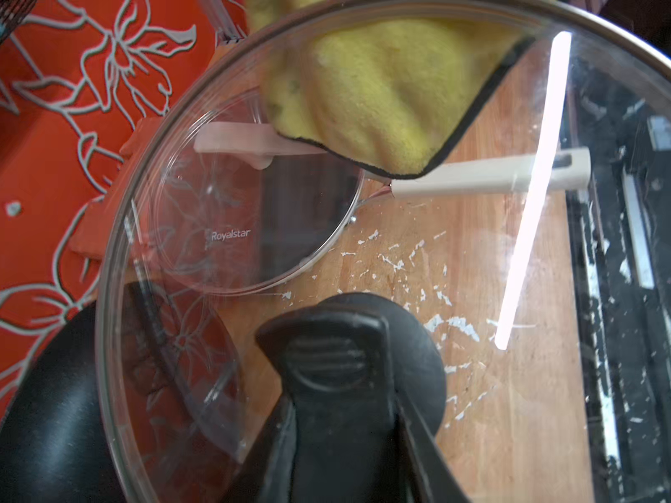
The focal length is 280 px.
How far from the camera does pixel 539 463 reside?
0.27 m

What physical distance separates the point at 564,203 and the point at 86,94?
0.75 m

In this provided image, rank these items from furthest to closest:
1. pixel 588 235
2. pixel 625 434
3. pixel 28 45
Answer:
pixel 28 45, pixel 588 235, pixel 625 434

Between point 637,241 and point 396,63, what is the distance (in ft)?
1.17

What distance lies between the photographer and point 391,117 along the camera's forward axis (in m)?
0.17

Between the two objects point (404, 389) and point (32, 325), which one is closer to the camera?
point (404, 389)

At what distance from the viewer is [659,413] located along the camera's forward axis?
25.3 centimetres

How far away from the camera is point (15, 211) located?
425 mm

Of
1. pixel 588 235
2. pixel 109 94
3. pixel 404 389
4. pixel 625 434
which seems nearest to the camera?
pixel 404 389

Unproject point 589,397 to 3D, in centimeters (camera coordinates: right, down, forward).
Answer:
(24.9, 13.4, 27.1)

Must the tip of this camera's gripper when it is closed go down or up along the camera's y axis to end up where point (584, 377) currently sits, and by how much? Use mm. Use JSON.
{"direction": "down", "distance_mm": 71}

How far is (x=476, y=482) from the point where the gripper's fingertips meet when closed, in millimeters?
275

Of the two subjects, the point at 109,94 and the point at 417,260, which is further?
the point at 109,94

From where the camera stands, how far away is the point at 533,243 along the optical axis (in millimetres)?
335

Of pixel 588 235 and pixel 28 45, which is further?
pixel 28 45

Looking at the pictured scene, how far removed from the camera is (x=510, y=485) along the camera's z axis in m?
0.27

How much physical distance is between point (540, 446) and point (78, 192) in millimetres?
726

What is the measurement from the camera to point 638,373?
267mm

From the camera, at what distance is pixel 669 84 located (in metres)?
0.11

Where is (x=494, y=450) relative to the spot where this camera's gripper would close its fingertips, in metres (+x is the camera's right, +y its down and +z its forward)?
(0.154, 0.137, 0.181)

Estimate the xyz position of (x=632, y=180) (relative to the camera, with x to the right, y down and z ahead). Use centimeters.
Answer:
(36.2, -8.1, 32.7)

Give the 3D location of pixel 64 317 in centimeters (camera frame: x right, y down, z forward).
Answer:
(-45.2, 10.3, 49.0)

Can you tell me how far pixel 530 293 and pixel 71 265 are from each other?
0.69m

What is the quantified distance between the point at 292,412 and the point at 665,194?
46.9 cm

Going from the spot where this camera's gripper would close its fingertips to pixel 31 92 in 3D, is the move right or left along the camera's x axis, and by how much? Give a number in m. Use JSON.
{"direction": "left", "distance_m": 0.455}

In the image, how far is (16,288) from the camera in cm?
43.4

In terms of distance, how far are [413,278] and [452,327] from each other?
0.07 meters
